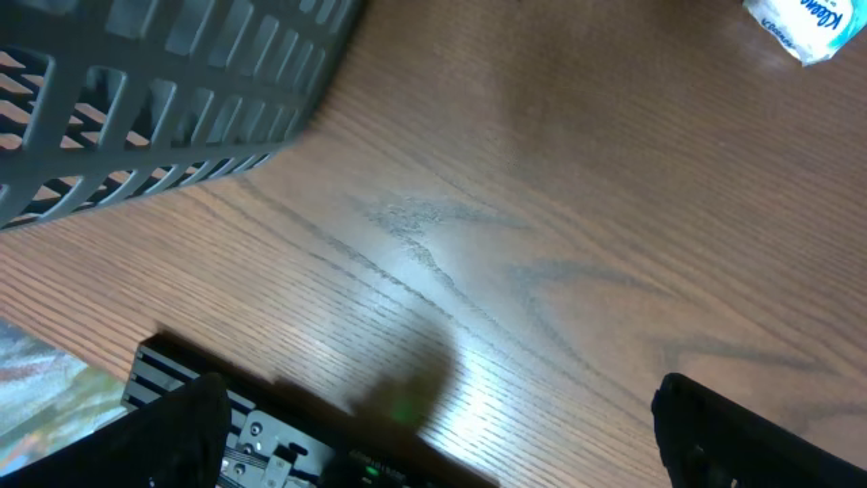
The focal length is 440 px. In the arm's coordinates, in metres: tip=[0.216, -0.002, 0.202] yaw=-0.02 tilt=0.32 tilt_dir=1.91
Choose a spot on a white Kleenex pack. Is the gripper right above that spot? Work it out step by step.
White Kleenex pack: pixel (814, 26)
Spot straight below the gripper: (471, 246)
Error right in the image ≈ 0.180 m
Error up in the image ≈ 0.130 m
Image right, in the arm's axes = (cos(yaw), sin(yaw)) = (cos(-0.02), sin(-0.02)) = (1.000, -0.020)
Image up, in the arm's axes = (-sin(yaw), cos(yaw)) = (0.020, 1.000)
Move = error right * image right + error up * image up = 0.180 * (1.000, -0.020) + 0.130 * (0.020, 1.000) = (0.183, 0.126) m
Target = tip + move = (0.216, -0.002) + (0.183, 0.126) = (0.399, 0.124) m
Distance to move = sqrt(0.183^2 + 0.126^2) = 0.222 m
Lined up (within 0.02 m)? 0.222 >= 0.02, so no
